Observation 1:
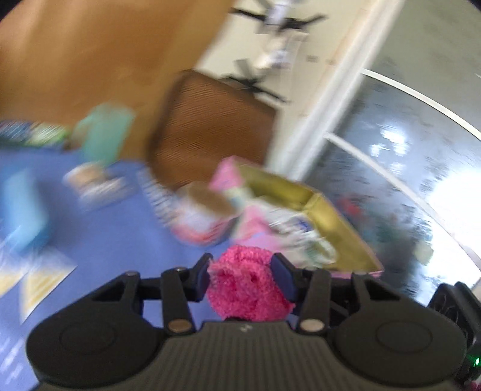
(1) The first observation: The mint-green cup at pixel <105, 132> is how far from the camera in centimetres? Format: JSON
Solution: {"result_cm": 33.0}
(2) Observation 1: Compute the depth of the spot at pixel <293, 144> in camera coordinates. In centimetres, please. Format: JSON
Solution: {"result_cm": 74.9}
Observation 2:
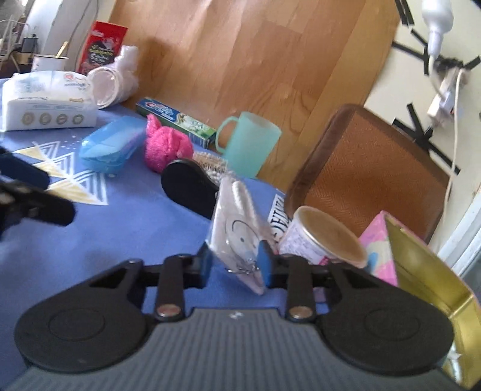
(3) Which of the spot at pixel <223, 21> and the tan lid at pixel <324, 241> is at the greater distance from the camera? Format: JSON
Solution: {"result": "spot at pixel <223, 21>"}
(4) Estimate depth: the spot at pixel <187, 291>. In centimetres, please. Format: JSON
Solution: {"result_cm": 14.1}
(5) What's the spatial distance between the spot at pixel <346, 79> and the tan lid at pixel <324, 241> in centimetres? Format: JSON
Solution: {"result_cm": 37.0}
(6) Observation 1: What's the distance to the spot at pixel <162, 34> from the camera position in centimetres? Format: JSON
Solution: {"result_cm": 34.1}
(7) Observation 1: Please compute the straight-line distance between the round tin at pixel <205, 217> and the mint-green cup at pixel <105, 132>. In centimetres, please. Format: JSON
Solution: {"result_cm": 25.0}
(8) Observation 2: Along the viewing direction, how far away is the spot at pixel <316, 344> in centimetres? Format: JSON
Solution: {"result_cm": 4.2}
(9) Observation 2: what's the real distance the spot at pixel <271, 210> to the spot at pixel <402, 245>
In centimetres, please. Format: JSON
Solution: {"result_cm": 24.3}
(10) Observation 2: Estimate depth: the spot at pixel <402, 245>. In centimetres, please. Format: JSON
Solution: {"result_cm": 28.9}
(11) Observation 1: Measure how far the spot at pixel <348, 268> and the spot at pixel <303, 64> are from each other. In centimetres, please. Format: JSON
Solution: {"result_cm": 60.2}
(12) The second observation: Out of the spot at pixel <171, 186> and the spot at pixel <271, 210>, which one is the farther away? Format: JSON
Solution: {"result": "spot at pixel <271, 210>"}
